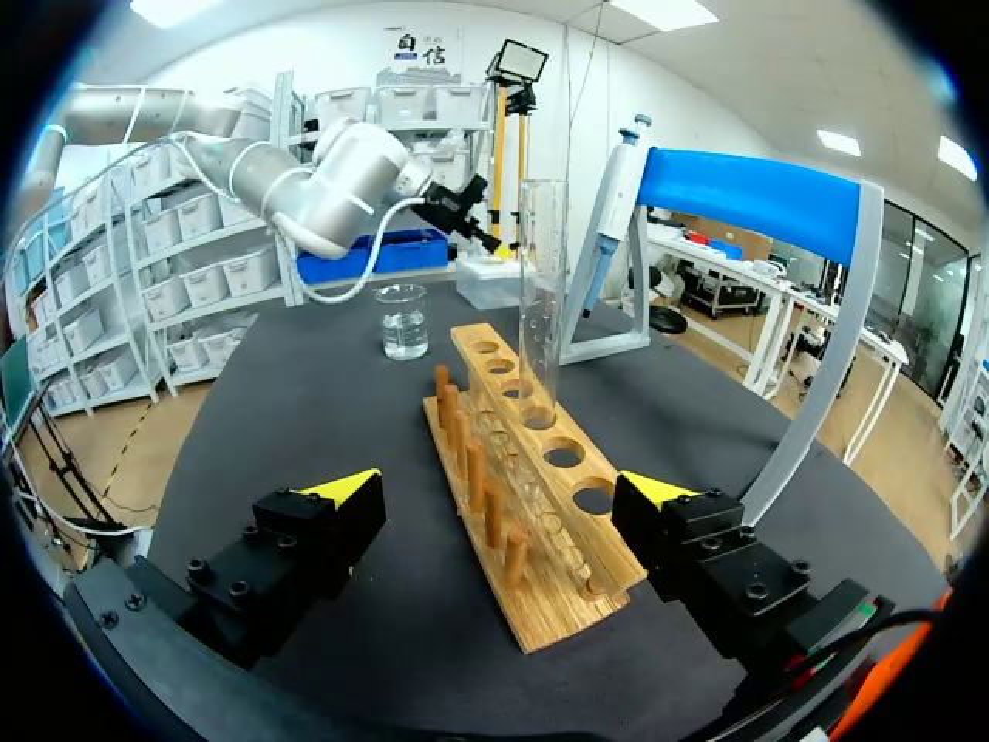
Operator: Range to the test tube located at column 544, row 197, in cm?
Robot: ~11.3 cm
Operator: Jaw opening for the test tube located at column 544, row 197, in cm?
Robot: ~1.8 cm
